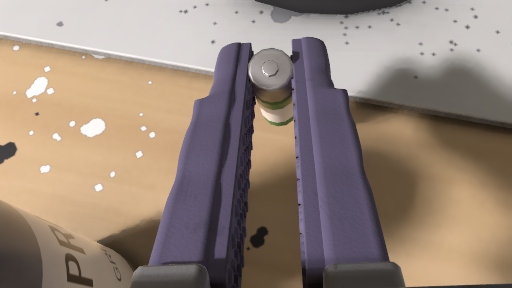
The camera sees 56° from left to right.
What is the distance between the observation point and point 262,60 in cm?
14.4

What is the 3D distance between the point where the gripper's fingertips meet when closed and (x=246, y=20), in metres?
0.088

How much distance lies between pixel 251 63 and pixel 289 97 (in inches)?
0.78

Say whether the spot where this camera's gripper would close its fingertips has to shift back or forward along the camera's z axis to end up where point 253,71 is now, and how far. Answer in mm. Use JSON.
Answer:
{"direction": "back", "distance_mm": 22}

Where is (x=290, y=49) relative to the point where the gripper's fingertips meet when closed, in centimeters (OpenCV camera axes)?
(1.1, -1.9, 7.2)

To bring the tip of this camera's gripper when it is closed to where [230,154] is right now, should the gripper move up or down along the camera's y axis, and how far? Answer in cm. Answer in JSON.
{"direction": "down", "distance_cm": 3.1}

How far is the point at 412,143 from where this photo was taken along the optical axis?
0.220 metres

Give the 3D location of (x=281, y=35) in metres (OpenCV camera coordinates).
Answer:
(0.013, -0.055, 0.241)

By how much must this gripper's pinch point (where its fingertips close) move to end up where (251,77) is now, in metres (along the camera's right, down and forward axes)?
(-0.007, 0.008, -0.022)

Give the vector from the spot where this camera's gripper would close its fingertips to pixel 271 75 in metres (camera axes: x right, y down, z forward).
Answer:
(-0.001, 0.008, -0.024)

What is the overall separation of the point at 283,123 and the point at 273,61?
0.155ft

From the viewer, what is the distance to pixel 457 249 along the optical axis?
0.201 meters

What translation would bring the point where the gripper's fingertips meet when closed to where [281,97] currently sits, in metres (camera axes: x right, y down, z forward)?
(0.002, 0.014, -0.015)

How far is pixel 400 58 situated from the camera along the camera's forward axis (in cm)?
23.0

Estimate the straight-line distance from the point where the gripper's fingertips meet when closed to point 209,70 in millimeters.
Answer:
78

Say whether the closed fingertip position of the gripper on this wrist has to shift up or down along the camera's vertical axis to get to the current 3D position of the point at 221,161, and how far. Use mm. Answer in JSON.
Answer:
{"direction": "down", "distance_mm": 32}

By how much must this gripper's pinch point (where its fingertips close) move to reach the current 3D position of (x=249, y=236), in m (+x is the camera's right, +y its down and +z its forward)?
(-0.009, 0.069, 0.045)

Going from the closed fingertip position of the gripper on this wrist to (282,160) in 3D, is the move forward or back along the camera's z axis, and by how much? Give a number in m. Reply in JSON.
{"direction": "forward", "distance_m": 0.057}

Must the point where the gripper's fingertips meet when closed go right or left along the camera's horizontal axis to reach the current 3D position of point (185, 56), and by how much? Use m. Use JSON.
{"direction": "left", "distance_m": 0.042}
